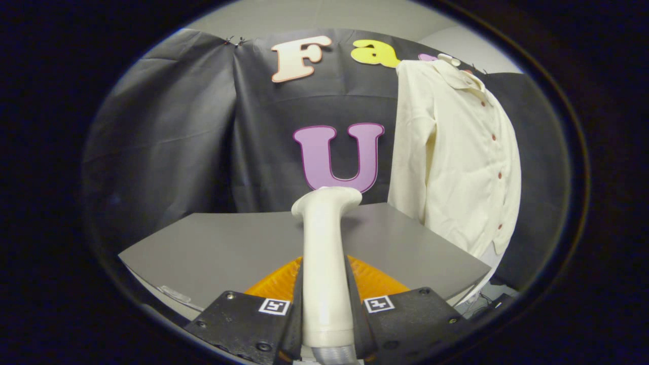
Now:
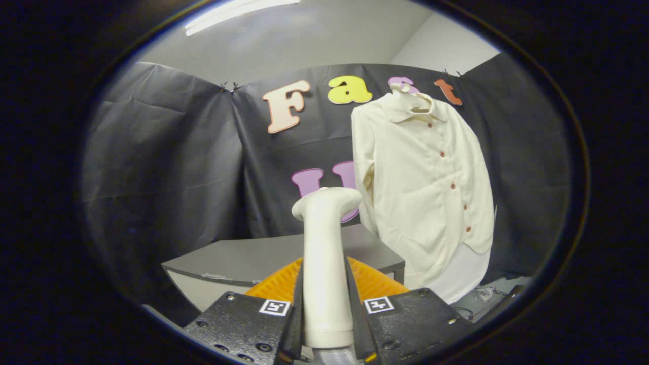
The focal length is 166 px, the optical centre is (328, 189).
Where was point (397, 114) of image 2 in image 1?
[454, 81]
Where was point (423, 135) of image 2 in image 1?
[478, 111]
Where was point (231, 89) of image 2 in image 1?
[236, 43]
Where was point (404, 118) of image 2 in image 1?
[461, 87]
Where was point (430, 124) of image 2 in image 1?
[483, 103]
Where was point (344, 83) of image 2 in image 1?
[371, 46]
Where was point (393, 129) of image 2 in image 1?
[452, 94]
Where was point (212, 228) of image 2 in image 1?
[185, 195]
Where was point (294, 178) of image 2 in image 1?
[297, 135]
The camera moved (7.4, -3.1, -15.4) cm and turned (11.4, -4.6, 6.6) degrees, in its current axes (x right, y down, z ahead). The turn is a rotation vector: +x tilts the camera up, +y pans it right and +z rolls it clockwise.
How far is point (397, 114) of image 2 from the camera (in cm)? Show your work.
In image 1: (454, 81)
Lens distortion: too large to triangulate
Estimated depth ~ 38.1 cm
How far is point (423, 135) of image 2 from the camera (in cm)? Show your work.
In image 1: (478, 111)
Lens distortion: too large to triangulate
Estimated depth ~ 37.8 cm
